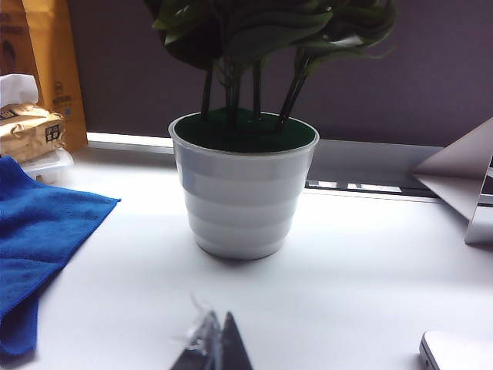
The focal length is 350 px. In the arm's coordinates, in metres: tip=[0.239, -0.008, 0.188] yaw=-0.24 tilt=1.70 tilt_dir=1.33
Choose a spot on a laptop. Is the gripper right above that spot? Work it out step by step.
Laptop: pixel (457, 351)
Spot straight below the gripper: below the image
Gap right in the image ≈ 0.166 m
Gap up in the image ≈ 0.129 m
Image right, in the arm's axes = (cos(yaw), sin(yaw)) = (cos(-0.24), sin(-0.24)) = (0.971, -0.238)
Image up, in the arm's axes = (-sin(yaw), cos(yaw)) = (0.238, 0.971)
Move = gap right × image right + gap up × image up = 0.166 × (0.971, -0.238) + 0.129 × (0.238, 0.971) = (0.192, 0.086) m
Goal = tip + move = (0.239, -0.008) + (0.192, 0.086) = (0.431, 0.078) m
Length of the move = √(0.192² + 0.086²) = 0.210 m
Lined up (within 0.02 m)? 0.210 ≥ 0.02, so no
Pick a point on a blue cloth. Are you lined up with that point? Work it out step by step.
Blue cloth: pixel (38, 239)
Spot straight below the gripper: below the image
Gap right in the image ≈ -0.228 m
Gap up in the image ≈ 0.261 m
Image right, in the arm's axes = (cos(yaw), sin(yaw)) = (cos(-0.24), sin(-0.24)) = (0.971, -0.238)
Image up, in the arm's axes = (-sin(yaw), cos(yaw)) = (0.238, 0.971)
Move = gap right × image right + gap up × image up = -0.228 × (0.971, -0.238) + 0.261 × (0.238, 0.971) = (-0.159, 0.308) m
Goal = tip + move = (0.239, -0.008) + (-0.159, 0.308) = (0.080, 0.300) m
Length of the move = √((-0.159)² + 0.308²) = 0.347 m
Lined up (within 0.02 m)? 0.347 ≥ 0.02, so no
